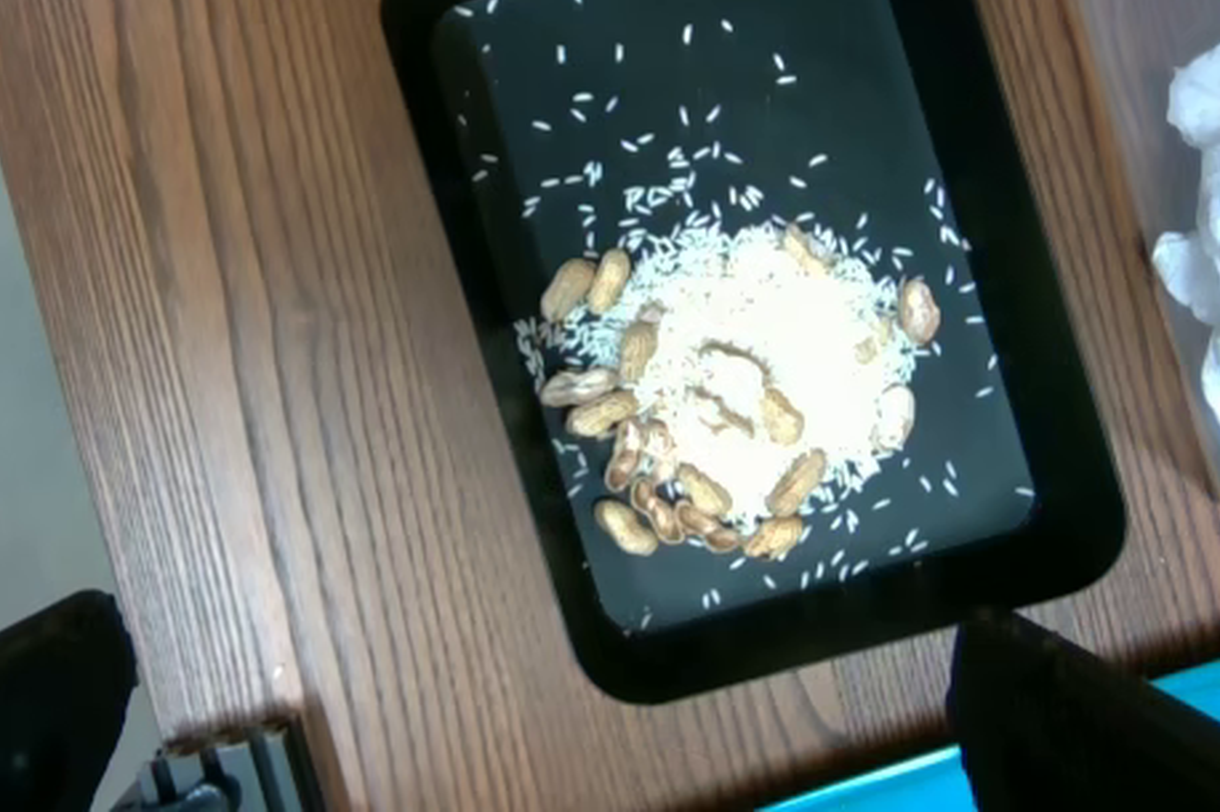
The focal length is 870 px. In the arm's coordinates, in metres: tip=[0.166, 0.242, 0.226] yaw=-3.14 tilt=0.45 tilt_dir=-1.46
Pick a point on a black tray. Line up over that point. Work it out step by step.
Black tray: at (464, 14)
Going straight down, the gripper lands at: (571, 418)
Offset right in the picture ≈ -0.043 m
Offset up in the picture ≈ 0.151 m
Picture right, in the arm's axes = (cos(yaw), sin(yaw)) = (cos(-3.14), sin(-3.14)) = (-1.000, -0.002)
Picture up, in the arm's axes = (-sin(yaw), cos(yaw)) = (0.002, -1.000)
Move = offset right * picture right + offset up * picture up = -0.043 * (-1.000, -0.002) + 0.151 * (0.002, -1.000) = (0.043, -0.151) m
Target = tip + move = (0.166, 0.242) + (0.043, -0.151) = (0.209, 0.091) m
Length of the move = sqrt(0.043^2 + (-0.151)^2) = 0.157 m
Lined up to begin with (within 0.02 m)? 0.157 >= 0.02, so no
